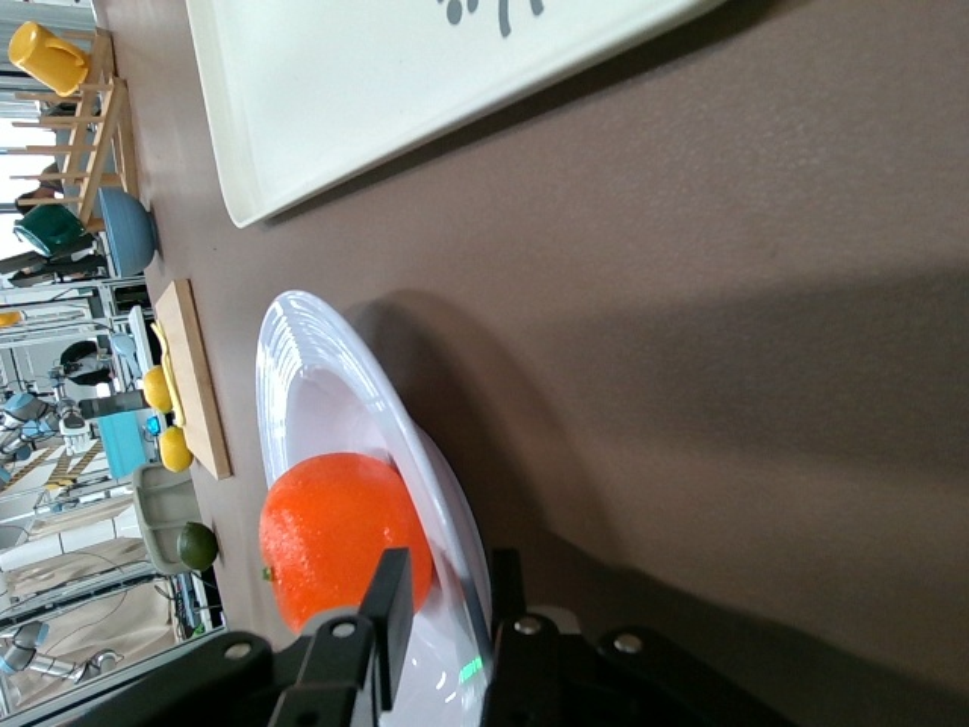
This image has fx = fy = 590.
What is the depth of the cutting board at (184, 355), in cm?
72.6
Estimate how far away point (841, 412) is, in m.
0.094
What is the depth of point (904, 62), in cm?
7.9
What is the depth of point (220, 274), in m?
0.512
